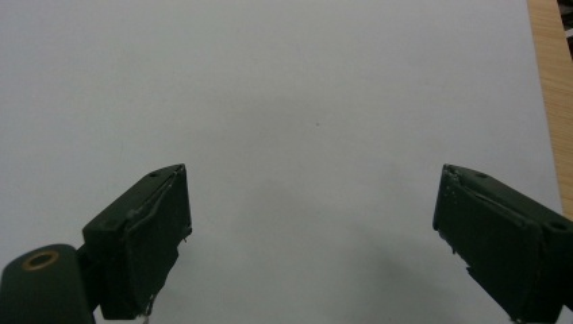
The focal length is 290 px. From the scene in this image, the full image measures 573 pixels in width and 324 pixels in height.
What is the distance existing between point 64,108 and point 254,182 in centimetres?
11.3

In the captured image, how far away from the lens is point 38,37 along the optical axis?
187 millimetres

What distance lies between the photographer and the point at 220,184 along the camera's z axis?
0.138 meters

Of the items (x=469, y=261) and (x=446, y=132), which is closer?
(x=469, y=261)

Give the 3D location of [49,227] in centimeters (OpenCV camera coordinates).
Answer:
(-10.1, 2.8, 12.5)

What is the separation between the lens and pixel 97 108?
0.157 meters

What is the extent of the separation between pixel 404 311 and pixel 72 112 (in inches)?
7.34

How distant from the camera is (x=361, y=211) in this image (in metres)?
0.133

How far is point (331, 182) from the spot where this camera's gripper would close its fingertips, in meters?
0.031

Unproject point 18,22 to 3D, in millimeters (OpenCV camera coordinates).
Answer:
(-177, -93, 194)

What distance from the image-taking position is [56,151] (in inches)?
5.64

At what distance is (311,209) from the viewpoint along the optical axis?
0.133 m

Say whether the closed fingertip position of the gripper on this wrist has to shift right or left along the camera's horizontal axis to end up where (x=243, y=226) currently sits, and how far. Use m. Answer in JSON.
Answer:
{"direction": "left", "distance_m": 0.027}

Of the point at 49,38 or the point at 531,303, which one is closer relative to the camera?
the point at 531,303

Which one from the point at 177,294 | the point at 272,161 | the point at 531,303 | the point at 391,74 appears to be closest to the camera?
the point at 531,303

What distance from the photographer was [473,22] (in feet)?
0.661

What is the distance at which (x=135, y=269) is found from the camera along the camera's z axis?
0.064 m

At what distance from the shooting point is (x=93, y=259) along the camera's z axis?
2.39 inches

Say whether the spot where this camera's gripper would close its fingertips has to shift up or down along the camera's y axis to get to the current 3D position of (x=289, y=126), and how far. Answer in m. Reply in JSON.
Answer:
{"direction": "up", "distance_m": 0.025}

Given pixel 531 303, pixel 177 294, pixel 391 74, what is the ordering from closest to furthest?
pixel 531 303 → pixel 177 294 → pixel 391 74

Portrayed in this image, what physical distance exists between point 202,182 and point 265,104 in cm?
5.5

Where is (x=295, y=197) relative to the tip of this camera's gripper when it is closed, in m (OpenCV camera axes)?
(-0.005, 0.010, 0.023)

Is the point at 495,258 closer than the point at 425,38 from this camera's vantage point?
Yes

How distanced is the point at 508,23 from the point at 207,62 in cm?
20.7

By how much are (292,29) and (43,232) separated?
0.174m

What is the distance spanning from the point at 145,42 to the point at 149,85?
0.127 feet

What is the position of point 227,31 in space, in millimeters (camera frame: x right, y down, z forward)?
(-38, -85, 191)
